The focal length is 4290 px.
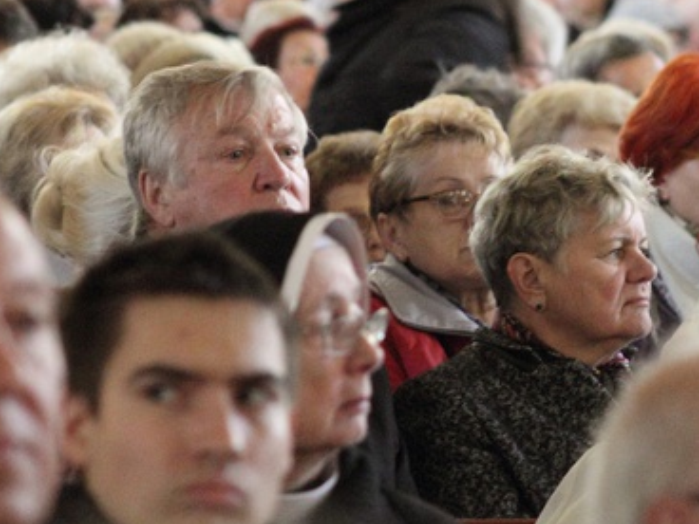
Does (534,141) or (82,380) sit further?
(534,141)

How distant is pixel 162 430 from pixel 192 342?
0.10 meters

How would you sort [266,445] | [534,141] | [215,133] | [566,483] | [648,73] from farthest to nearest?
[648,73]
[534,141]
[215,133]
[566,483]
[266,445]

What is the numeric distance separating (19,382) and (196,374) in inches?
28.0

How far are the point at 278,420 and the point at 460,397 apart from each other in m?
2.94

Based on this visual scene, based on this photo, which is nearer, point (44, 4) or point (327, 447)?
point (327, 447)

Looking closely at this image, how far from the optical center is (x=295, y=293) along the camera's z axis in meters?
5.35

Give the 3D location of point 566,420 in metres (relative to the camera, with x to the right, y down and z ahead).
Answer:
(0.38, 0.28, 7.53)

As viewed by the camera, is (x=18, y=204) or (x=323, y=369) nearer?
(x=323, y=369)

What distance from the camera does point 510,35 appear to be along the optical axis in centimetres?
1259

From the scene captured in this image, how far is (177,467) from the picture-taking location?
438 cm

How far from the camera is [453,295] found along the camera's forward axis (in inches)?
344

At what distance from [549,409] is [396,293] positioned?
103 centimetres

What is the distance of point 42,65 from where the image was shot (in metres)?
10.7

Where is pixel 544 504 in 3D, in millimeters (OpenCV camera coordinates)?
(333, 414, 7344)

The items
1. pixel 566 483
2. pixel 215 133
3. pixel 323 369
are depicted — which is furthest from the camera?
pixel 215 133

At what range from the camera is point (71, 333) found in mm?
4567

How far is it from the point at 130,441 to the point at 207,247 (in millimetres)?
272

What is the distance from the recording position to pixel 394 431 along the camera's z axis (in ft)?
22.2

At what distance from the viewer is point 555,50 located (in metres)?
14.3

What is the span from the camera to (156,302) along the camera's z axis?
4485mm

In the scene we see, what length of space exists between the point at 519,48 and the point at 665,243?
2953mm

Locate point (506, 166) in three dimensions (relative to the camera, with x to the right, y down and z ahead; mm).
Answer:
(329, -201, 9007)
